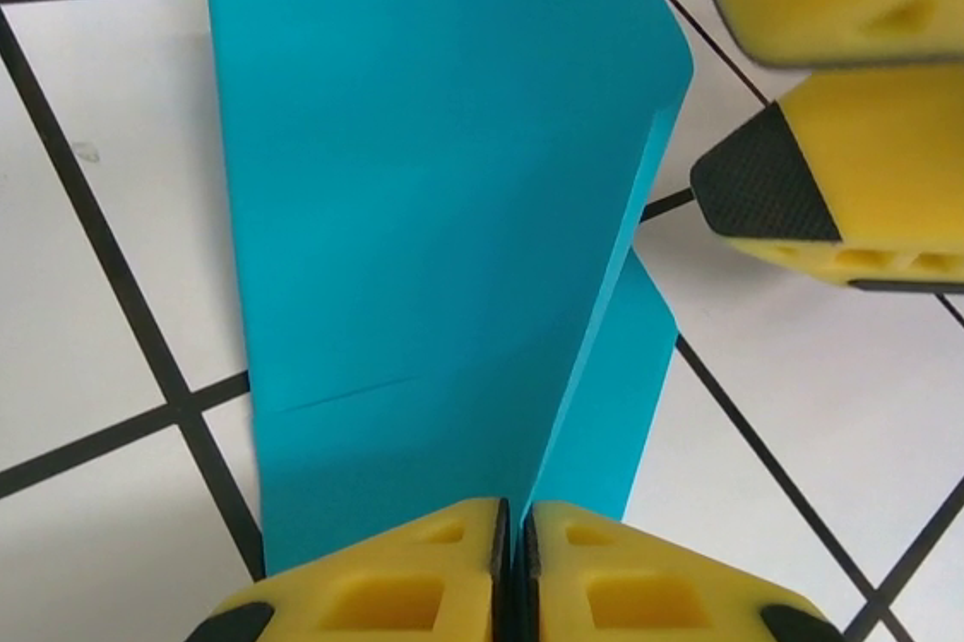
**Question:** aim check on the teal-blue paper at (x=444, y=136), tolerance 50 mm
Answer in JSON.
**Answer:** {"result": true}

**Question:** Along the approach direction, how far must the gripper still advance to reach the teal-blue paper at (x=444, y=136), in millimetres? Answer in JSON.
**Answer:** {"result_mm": 87}

